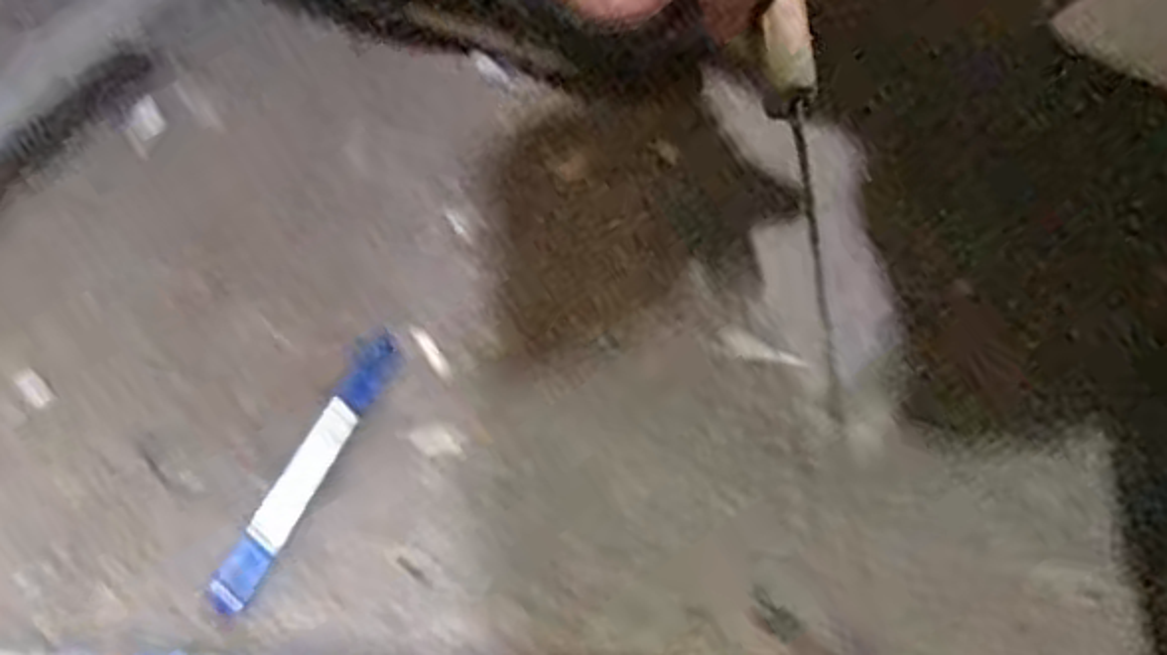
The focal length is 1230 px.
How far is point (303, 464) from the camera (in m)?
0.462
